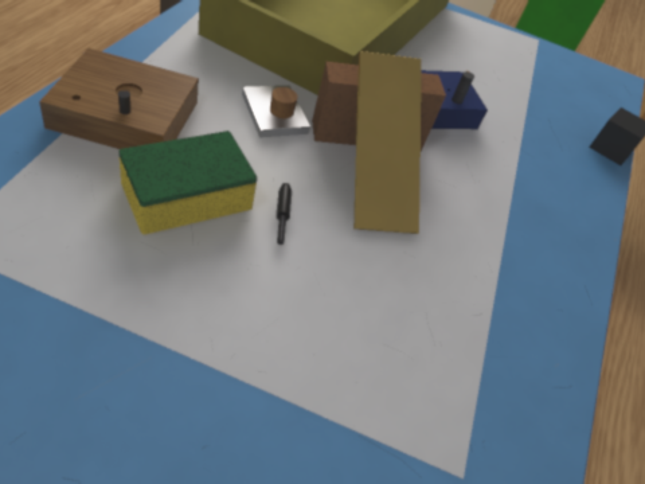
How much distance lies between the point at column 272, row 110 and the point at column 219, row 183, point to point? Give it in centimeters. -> 14.6 centimeters
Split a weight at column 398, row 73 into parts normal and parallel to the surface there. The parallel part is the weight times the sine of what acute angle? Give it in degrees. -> 31 deg
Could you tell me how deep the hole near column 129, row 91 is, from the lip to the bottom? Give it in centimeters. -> 0.4 centimeters
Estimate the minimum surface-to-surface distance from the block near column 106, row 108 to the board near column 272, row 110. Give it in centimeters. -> 4.9 centimeters
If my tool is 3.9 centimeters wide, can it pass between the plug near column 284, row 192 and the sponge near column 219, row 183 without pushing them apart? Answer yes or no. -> No
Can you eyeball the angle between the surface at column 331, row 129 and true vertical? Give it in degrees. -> 0 deg
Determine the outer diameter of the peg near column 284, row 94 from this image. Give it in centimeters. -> 2.6 centimeters
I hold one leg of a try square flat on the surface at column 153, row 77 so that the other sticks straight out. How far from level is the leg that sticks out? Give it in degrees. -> 90 deg
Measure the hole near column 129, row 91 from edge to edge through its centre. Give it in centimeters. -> 2.4 centimeters
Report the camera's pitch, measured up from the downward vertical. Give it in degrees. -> 42 deg
